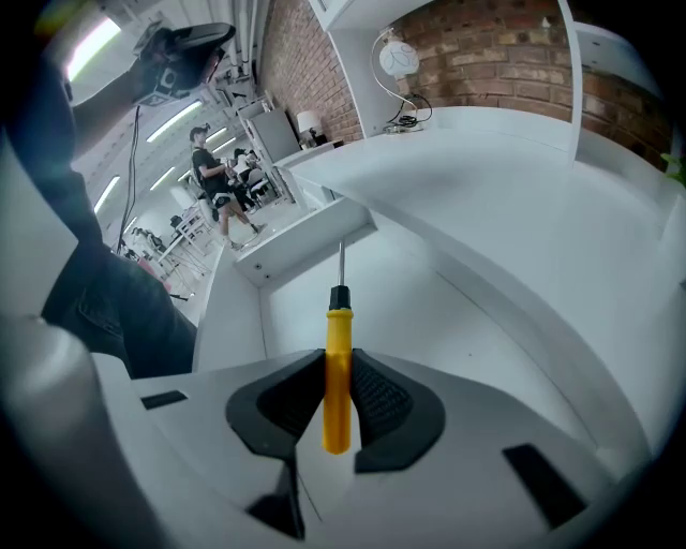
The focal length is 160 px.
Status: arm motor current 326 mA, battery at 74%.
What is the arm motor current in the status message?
326 mA
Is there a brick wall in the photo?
Yes, there is a brick wall in the background.
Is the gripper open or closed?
Closed around an object
Range to the white open drawer @ 450,323?
175 mm or so.
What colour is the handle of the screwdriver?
Yellow and black
how much farther is the spot at 477,192 compared to the spot at 364,370
Something like 26 mm.
How much more depth does the spot at 379,145 have than the spot at 263,302?
About 81 mm further away.
